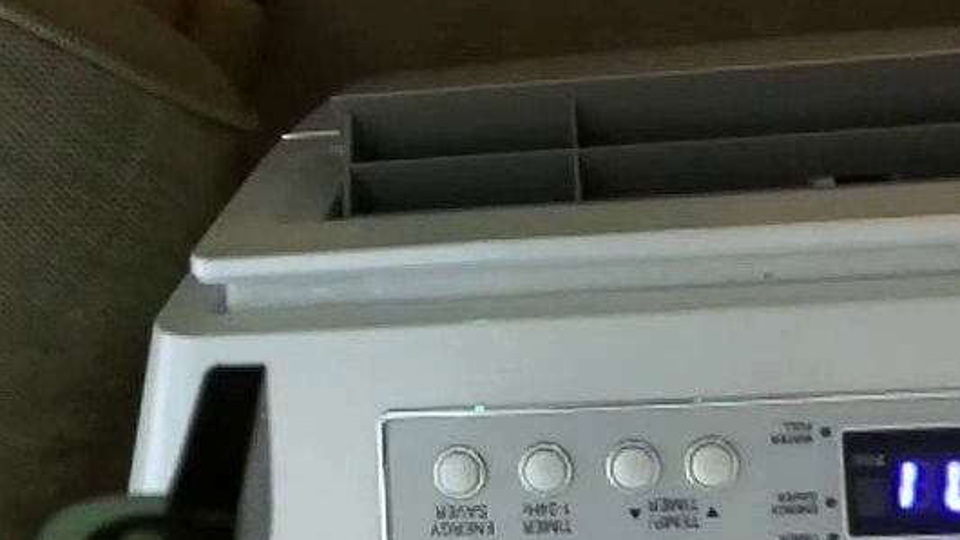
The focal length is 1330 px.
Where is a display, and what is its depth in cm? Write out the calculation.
Location: (910, 466)
Edges: (911, 427), (915, 534)
Span in the image = √((915 − 911)² + (534 − 427)²) = 107 px
Actual span ≈ 3.0 cm
Distance from the camera = focal length × actual span ÷ span in the image = 1330 × 3.0 ÷ 107 = 37.3 cm
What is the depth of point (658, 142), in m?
0.449
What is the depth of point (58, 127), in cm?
54.6
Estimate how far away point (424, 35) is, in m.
1.164
